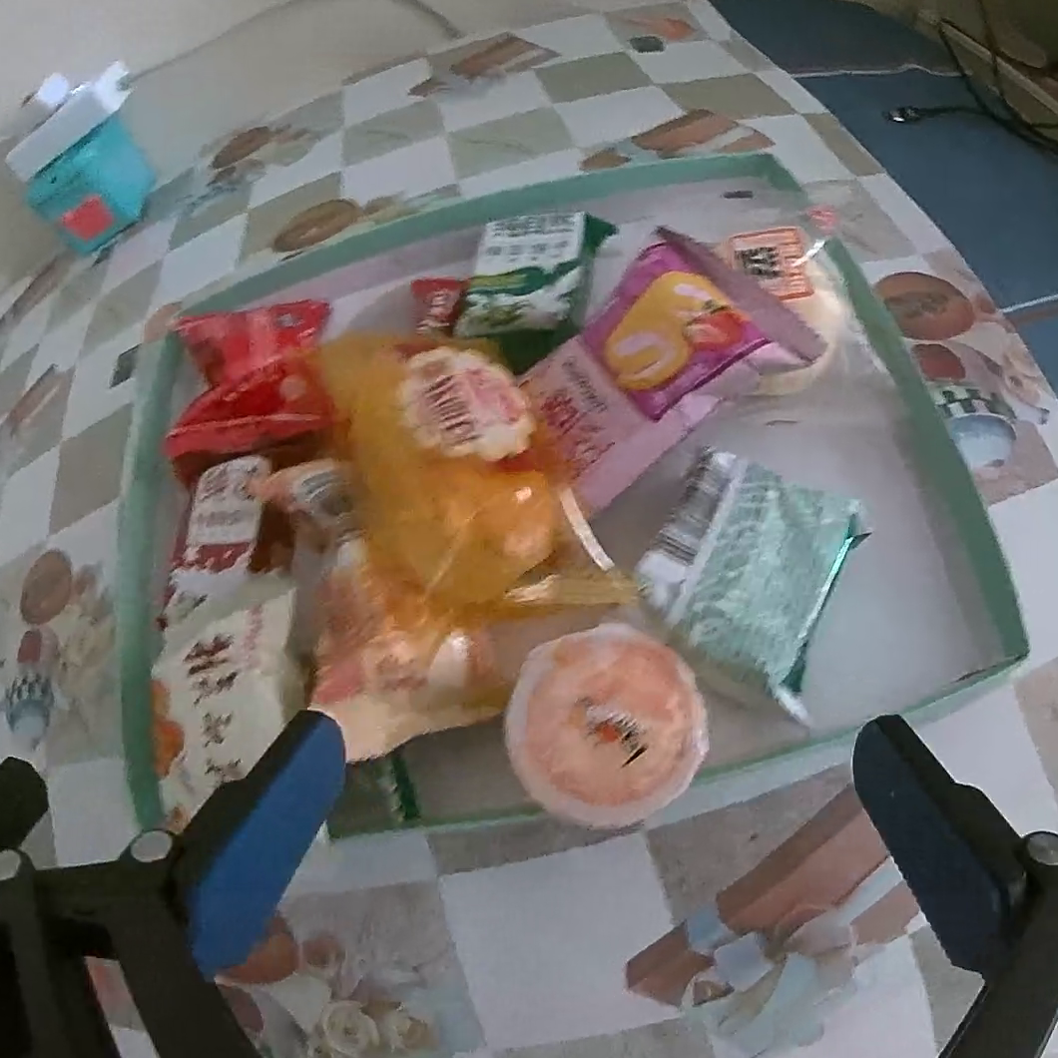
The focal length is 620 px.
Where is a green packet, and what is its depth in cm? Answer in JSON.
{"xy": [741, 573], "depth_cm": 16.3}
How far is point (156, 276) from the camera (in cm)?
29.2
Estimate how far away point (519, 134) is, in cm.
29.3
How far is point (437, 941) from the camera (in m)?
0.16
